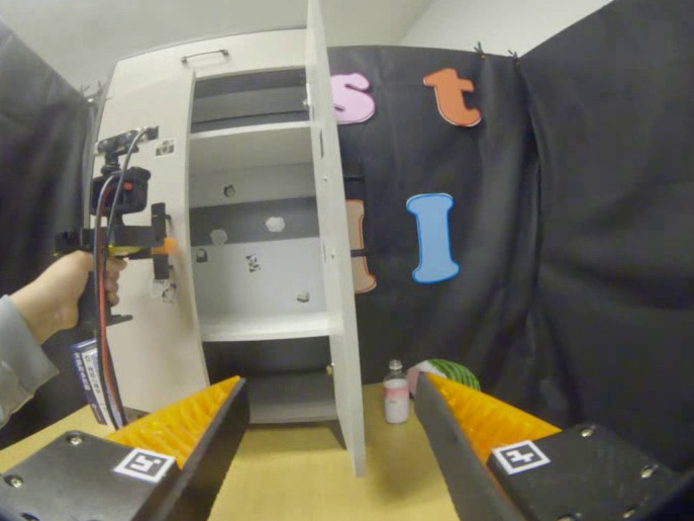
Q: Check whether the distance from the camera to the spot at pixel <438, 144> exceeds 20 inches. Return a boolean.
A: true
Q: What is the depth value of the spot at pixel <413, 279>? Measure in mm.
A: 1001 millimeters
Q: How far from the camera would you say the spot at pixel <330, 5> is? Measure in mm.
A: 1549 millimeters
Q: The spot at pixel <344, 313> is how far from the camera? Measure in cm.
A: 34.7 centimeters
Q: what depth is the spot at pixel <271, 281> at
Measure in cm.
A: 86.4 centimeters
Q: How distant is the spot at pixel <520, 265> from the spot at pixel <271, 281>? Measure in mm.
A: 837 millimeters
